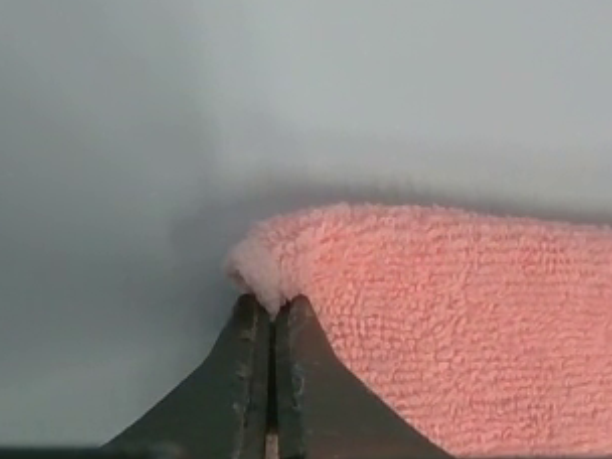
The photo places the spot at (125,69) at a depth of 5.6 in.
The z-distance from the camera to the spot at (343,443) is 3.0 in.
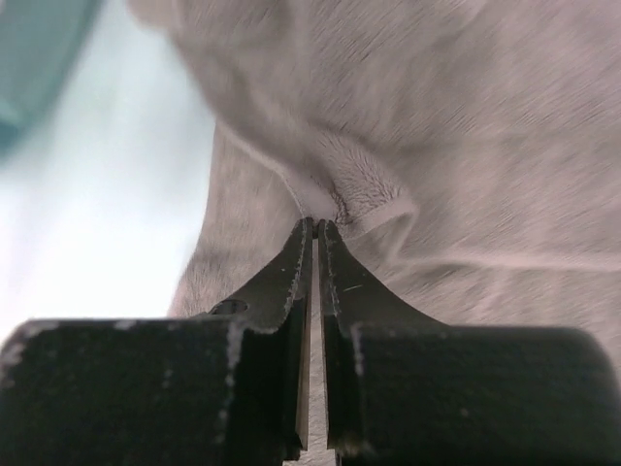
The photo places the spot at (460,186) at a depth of 7.9 in.
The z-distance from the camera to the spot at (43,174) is 9.4 in.
